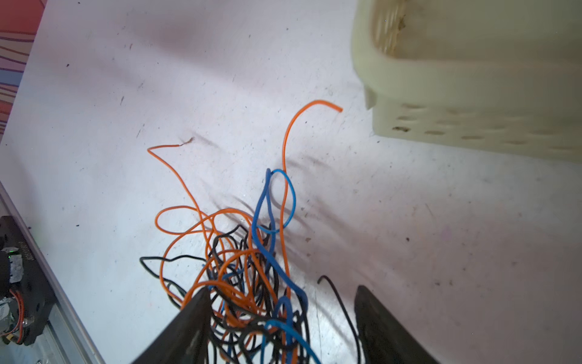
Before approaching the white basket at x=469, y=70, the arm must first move 1.9 in to the right and 3.5 in up.
